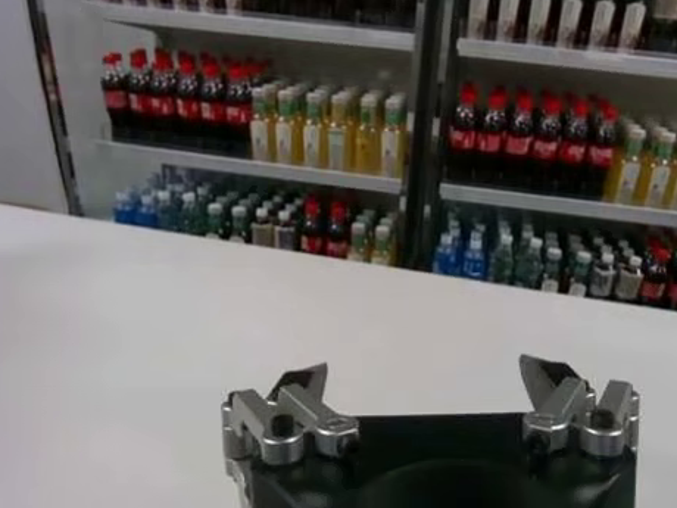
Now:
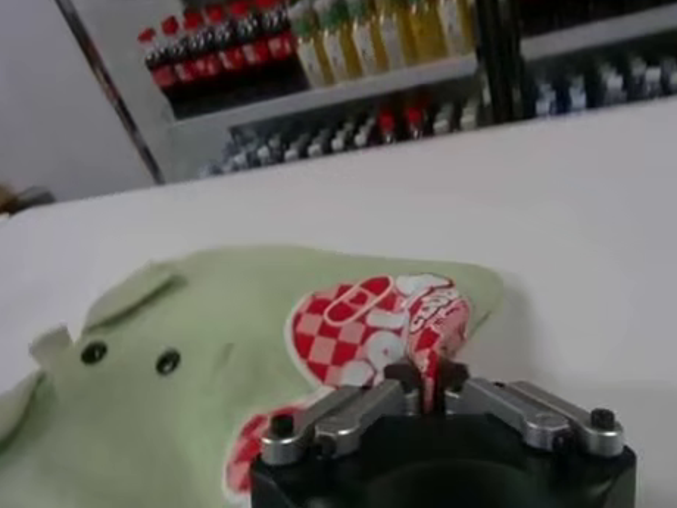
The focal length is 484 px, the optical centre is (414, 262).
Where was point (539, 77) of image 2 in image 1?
[450, 212]
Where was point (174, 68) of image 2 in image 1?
[128, 96]
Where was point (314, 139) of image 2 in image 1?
[241, 200]
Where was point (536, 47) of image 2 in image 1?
[452, 191]
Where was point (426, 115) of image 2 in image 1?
[348, 213]
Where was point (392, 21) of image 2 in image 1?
[341, 129]
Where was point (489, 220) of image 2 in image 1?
[351, 346]
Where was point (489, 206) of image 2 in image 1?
[355, 334]
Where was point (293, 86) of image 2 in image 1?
[237, 151]
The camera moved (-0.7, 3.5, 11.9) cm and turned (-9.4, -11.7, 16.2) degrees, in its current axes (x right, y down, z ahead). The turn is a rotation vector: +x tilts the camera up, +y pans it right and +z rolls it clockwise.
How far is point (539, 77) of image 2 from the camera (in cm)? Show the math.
Same point in image 1: (450, 212)
Lens distortion: small
Corrected for the turn = (450, 212) rotated by (9.4, 11.7, -16.2) degrees = (526, 104)
Parallax in y = 104 − 77 = 27 px
Pixels from centre = 104 − 262 = -158 px
Depth = (focal length × move down − pixels from centre × move ahead) ÷ parallax = (484 × 3.5 − (-158) × 11.9) ÷ 27 = (1694 − (-1880.2)) ÷ 27 = 3574.2 ÷ 27 = 132.4 cm
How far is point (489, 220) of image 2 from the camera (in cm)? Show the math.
Same point in image 1: (351, 346)
Lens distortion: small
Corrected for the turn = (351, 346) rotated by (9.4, 11.7, -16.2) degrees = (464, 267)
Parallax in y = 267 − 220 = 47 px
Pixels from centre = 267 − 262 = 5 px
Depth = (focal length × move down − pixels from centre × move ahead) ÷ parallax = (484 × 3.5 − 5 × 11.9) ÷ 47 = (1694 − 59.5) ÷ 47 = 1634.5 ÷ 47 = 34.8 cm
